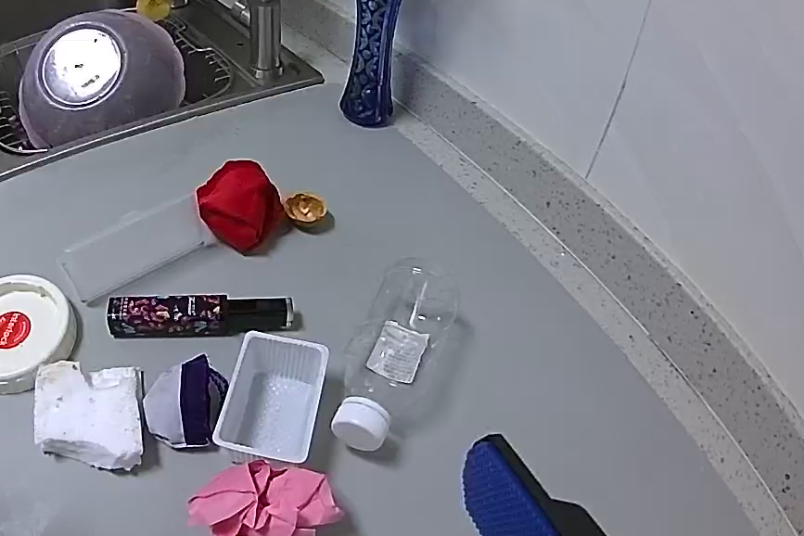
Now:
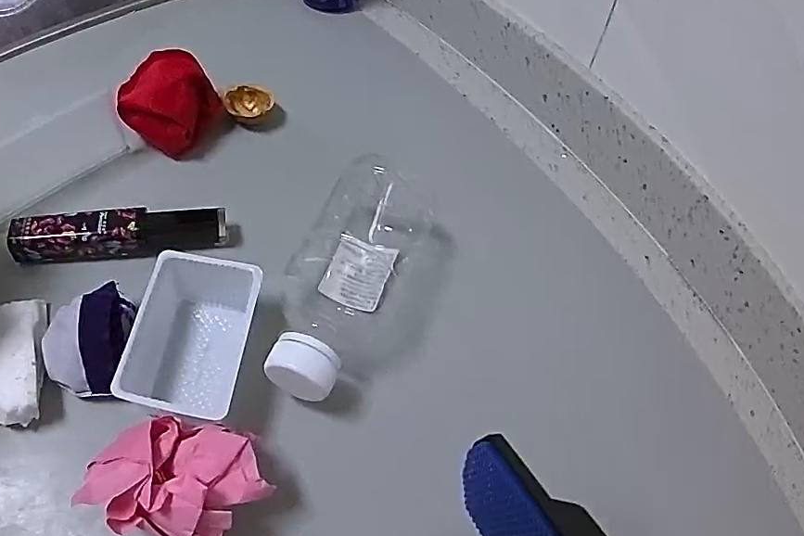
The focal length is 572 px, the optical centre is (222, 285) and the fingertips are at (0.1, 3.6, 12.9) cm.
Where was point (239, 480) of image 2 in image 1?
[319, 507]
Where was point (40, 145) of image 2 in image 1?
[136, 236]
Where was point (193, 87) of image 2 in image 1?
[262, 195]
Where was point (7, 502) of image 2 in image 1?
[110, 531]
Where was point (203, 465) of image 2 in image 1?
[292, 495]
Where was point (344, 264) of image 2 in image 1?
[387, 345]
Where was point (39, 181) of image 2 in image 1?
[129, 266]
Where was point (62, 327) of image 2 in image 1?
[164, 390]
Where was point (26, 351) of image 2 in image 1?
[131, 409]
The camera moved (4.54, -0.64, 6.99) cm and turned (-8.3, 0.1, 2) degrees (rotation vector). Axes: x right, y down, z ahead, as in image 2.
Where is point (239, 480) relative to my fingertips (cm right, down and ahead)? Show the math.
Match in image 1: (319, 507)
Lens distortion: too large to triangulate
Depth ≈ 21.7 cm
Right of the camera ≈ 0.7 cm
Down from the camera ≈ 7.7 cm
From the fingertips = (right, down, depth) − fingertips = (0.7, 7.7, 21.7) − (0.1, 3.6, 12.9) = (0.6, 4.1, 8.8) cm
If I closed now, would that point be between the fingertips? no
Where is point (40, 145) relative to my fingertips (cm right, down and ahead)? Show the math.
Match in image 1: (136, 236)
Lens distortion: too large to triangulate
Depth ≈ 32.5 cm
Right of the camera ≈ -11.0 cm
Down from the camera ≈ -8.5 cm
From the fingertips = (right, down, depth) − fingertips = (-11.0, -8.5, 32.5) − (0.1, 3.6, 12.9) = (-11.1, -12.1, 19.6) cm
If I closed now, would that point be between the fingertips? no
